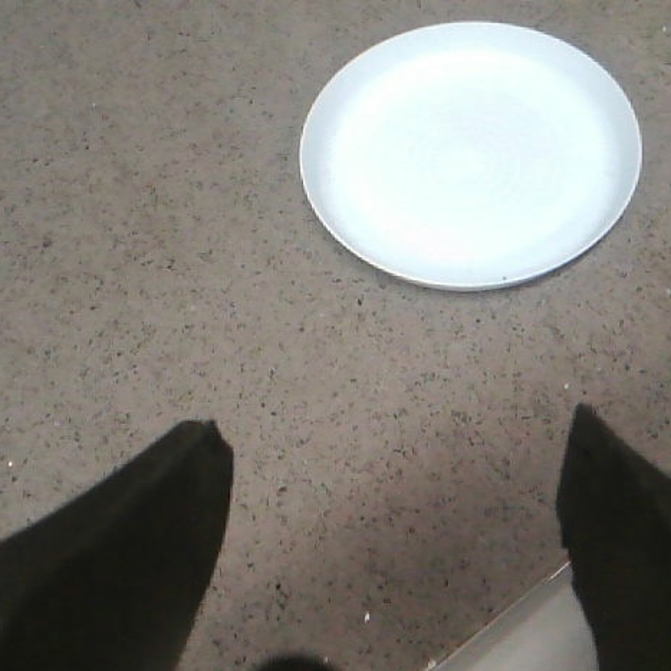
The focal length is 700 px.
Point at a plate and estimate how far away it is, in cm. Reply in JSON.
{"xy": [471, 150], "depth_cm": 40.1}
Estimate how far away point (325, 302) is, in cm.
36.7
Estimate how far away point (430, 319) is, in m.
0.36
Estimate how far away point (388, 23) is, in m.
0.46
